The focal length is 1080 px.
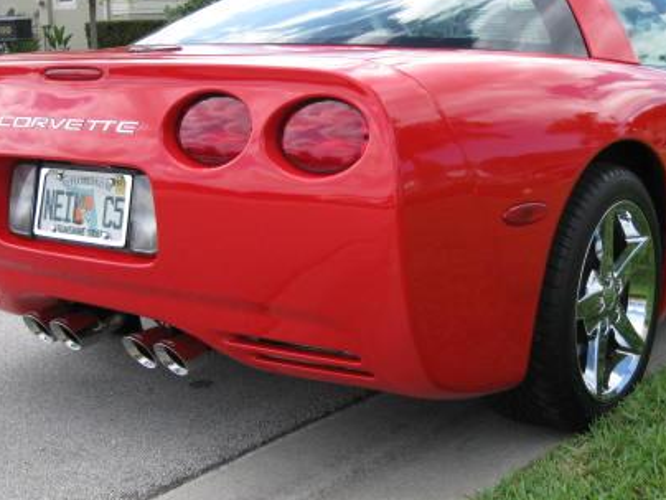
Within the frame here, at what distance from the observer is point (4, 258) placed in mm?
3024

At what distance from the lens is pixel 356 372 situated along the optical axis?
2.52 meters

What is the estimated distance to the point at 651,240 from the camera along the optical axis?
318cm

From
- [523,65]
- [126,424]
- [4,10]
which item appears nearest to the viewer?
[523,65]

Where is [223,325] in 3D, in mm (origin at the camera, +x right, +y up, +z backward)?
(-262, -182, -2612)

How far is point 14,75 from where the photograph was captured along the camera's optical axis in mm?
3020

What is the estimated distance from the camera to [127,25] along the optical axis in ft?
95.1

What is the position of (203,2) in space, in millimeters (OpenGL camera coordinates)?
(-2818, 5396, -23777)

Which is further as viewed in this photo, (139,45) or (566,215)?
(139,45)

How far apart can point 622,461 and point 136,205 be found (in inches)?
53.1

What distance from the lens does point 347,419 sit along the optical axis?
3280 millimetres

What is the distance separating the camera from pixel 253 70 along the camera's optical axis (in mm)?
2518

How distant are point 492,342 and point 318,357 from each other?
418 millimetres

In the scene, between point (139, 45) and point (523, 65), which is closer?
point (523, 65)

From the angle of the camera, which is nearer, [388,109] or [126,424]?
[388,109]

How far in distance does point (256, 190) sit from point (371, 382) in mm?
520

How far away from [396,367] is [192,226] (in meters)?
0.58

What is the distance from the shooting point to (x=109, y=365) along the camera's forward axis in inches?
152

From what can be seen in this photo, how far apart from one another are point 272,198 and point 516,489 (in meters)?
0.88

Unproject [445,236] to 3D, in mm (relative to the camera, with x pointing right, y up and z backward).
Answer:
(250, 29, -2389)

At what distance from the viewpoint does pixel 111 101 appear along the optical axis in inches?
108

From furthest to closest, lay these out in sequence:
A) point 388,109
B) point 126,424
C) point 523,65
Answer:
point 126,424
point 523,65
point 388,109

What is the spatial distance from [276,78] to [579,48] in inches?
46.3
